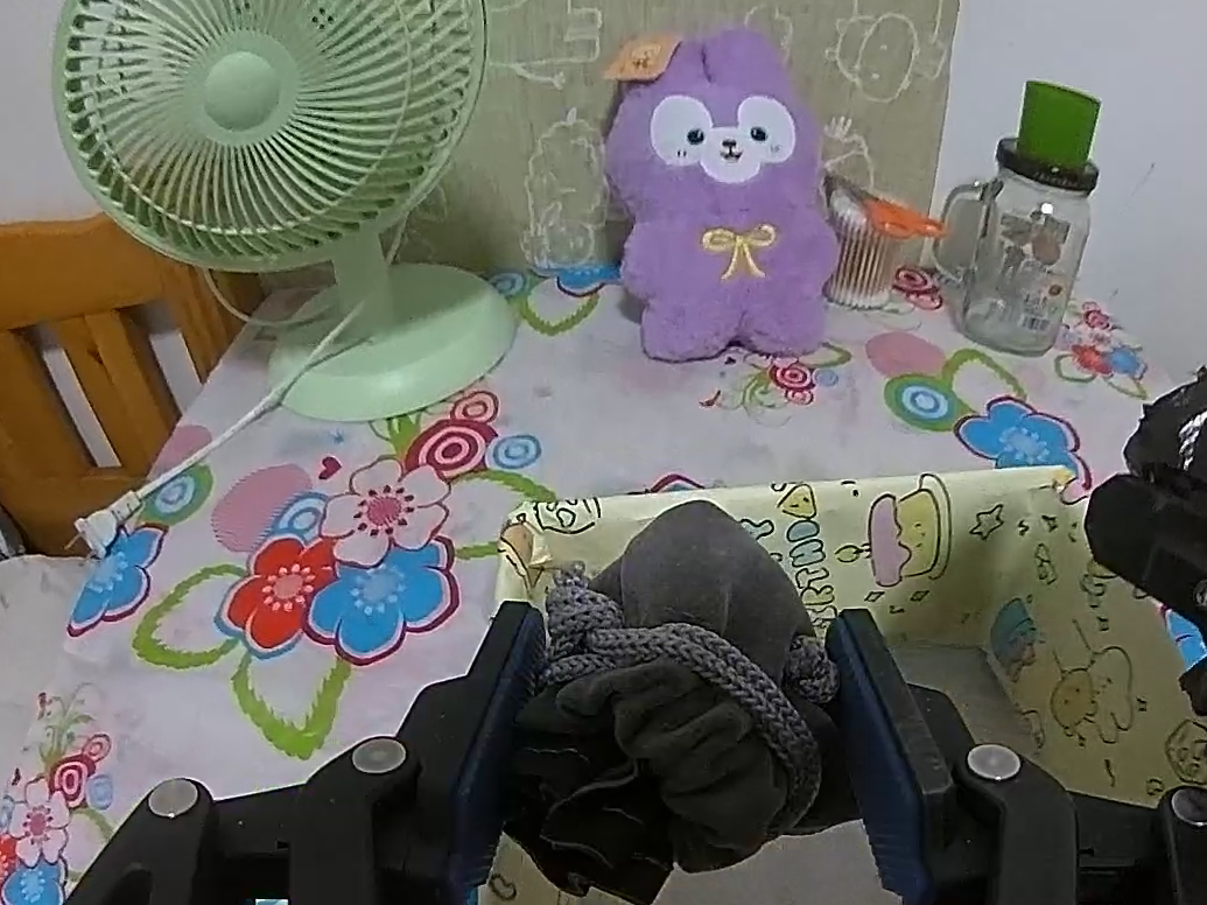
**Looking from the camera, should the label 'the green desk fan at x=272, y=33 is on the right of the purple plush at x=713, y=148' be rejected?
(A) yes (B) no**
A

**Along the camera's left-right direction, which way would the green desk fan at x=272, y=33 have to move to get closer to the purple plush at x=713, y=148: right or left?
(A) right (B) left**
A

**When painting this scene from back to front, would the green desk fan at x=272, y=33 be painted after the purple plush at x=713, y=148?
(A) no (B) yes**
B

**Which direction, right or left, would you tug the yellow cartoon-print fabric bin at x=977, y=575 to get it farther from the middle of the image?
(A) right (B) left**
A

